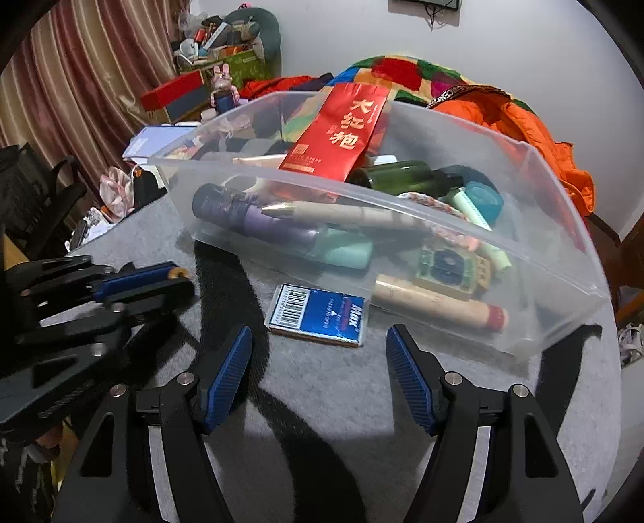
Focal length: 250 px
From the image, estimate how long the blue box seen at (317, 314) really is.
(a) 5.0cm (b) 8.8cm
(a) 5.0cm
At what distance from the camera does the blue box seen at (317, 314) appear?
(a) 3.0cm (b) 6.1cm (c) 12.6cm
(c) 12.6cm
